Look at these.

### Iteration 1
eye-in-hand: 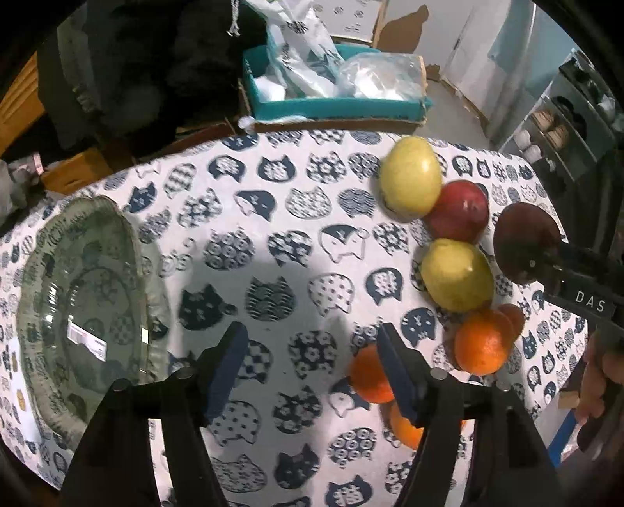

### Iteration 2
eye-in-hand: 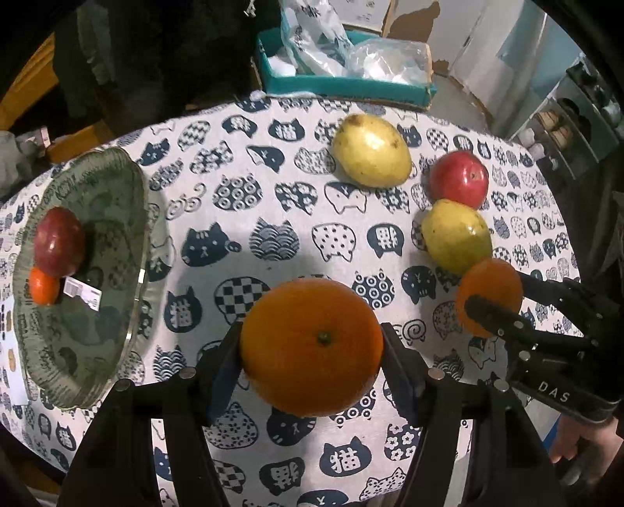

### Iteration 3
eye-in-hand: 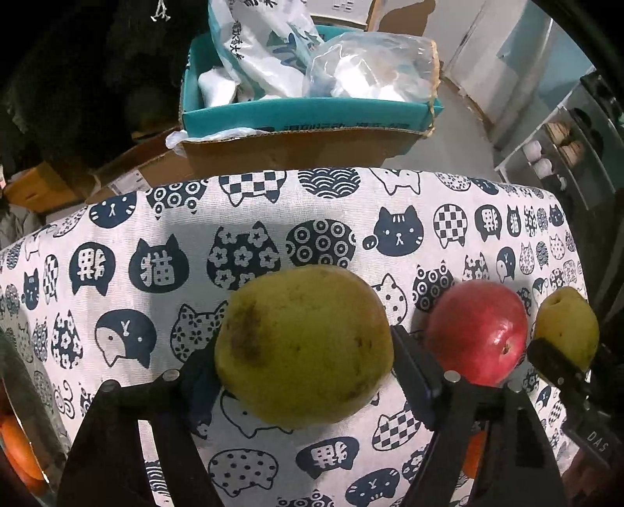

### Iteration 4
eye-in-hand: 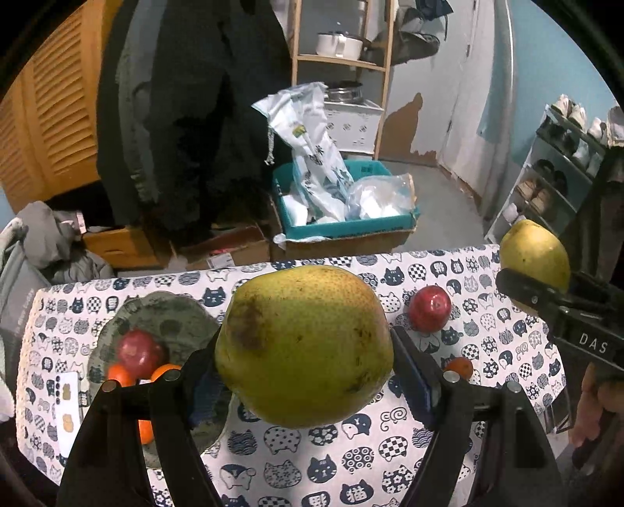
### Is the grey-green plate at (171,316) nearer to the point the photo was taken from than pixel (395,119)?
yep

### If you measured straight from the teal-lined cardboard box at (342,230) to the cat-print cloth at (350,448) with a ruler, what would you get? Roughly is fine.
43 cm

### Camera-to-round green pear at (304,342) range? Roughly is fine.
7 cm

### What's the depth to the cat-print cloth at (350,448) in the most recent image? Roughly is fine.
22 cm

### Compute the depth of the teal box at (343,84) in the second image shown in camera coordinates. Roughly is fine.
32 cm

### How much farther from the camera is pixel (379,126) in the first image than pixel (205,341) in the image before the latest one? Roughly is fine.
28 cm

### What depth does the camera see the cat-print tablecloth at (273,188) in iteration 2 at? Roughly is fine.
20 cm

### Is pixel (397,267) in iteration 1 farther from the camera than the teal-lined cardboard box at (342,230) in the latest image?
nope

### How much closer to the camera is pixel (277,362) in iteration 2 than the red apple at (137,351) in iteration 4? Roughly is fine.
15 cm

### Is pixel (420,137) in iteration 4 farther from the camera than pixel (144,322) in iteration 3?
yep

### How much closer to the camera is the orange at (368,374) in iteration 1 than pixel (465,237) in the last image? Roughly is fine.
97 cm

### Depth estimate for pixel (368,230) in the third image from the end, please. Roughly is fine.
21 cm

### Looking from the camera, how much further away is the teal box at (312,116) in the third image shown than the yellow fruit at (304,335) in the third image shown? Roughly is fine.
17 cm

